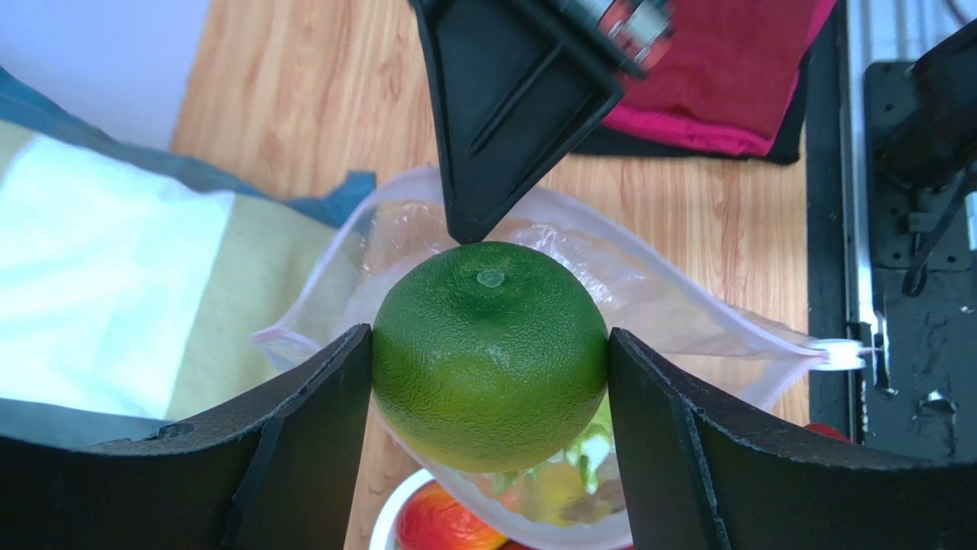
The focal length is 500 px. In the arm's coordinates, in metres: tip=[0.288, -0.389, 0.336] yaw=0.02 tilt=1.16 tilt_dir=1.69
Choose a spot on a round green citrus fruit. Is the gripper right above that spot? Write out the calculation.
Round green citrus fruit: pixel (490, 352)
Going straight down, the gripper lands at: (493, 342)
Offset right in the image ≈ 0.003 m
Offset up in the image ≈ -0.005 m
Image right, in the arm's axes = (cos(yaw), sin(yaw)) = (cos(0.02), sin(0.02)) = (1.000, 0.020)
Image up, in the arm's axes = (-sin(yaw), cos(yaw)) = (-0.020, 1.000)
Move = offset right × image right + offset up × image up = 0.003 × (1.000, 0.020) + (-0.005) × (-0.020, 1.000) = (0.003, -0.005) m
Goal = tip + move = (0.288, -0.389) + (0.003, -0.005) = (0.291, -0.394) m
Length of the move = √(0.003² + (-0.005)²) = 0.006 m
Lined up (within 0.02 m)? 0.006 < 0.02, so yes
